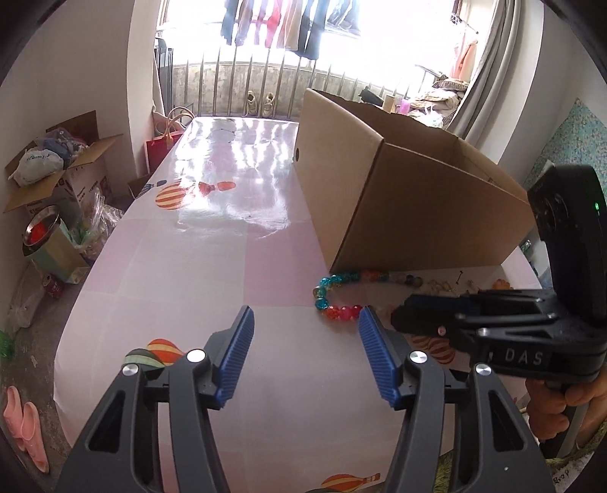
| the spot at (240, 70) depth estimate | 65.0 in |
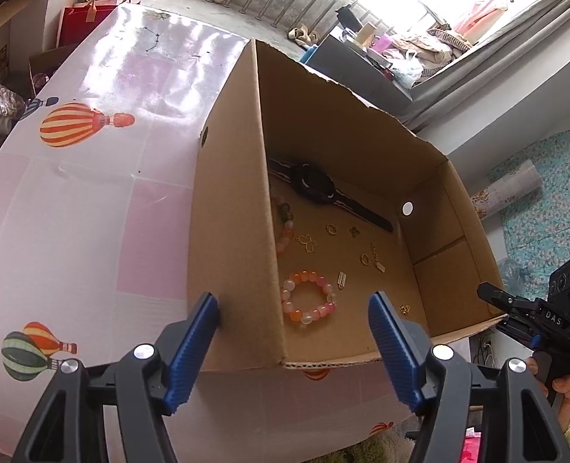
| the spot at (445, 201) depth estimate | 12.5 in |
